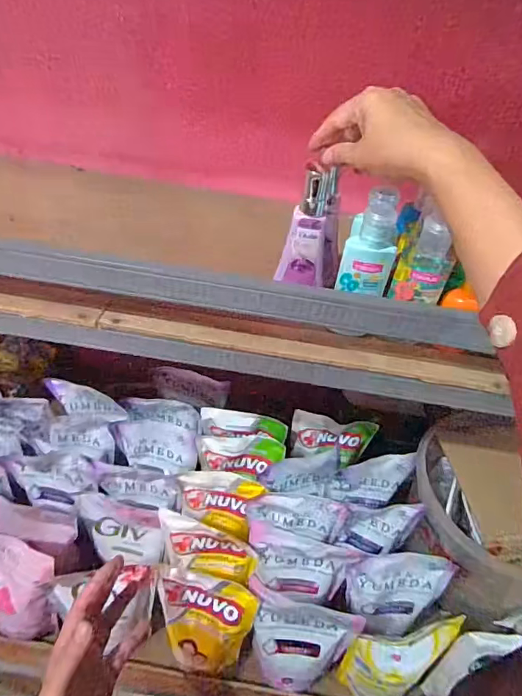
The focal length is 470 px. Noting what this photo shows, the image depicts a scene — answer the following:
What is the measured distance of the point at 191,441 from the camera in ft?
2.241

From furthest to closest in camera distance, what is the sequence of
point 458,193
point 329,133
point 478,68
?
point 478,68 > point 329,133 > point 458,193

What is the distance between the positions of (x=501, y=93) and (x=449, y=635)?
0.675 metres

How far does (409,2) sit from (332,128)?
32.4cm

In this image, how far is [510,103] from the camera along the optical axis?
61.0cm

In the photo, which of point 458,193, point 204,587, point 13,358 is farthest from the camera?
point 13,358

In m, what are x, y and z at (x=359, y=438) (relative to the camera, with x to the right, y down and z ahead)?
(0.157, 0.144, 0.745)

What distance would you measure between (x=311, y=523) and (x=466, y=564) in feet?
0.665

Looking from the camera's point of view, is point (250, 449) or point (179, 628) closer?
point (179, 628)

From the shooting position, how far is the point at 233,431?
709mm

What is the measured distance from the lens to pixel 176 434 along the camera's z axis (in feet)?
2.267

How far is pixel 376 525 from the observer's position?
652mm

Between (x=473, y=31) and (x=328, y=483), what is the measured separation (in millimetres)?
623

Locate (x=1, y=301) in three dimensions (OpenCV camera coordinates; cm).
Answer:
(-25.7, -4.6, 46.5)

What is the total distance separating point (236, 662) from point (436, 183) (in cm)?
62.5

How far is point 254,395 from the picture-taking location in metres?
0.752

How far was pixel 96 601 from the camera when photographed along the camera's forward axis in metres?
0.434

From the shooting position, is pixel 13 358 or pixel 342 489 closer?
pixel 342 489

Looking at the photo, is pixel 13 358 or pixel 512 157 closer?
pixel 512 157

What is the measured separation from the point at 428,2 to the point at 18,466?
81.3 centimetres

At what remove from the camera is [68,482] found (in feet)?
2.203

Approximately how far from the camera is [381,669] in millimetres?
571

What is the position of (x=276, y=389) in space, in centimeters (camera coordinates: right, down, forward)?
(2.4, 6.6, 74.5)
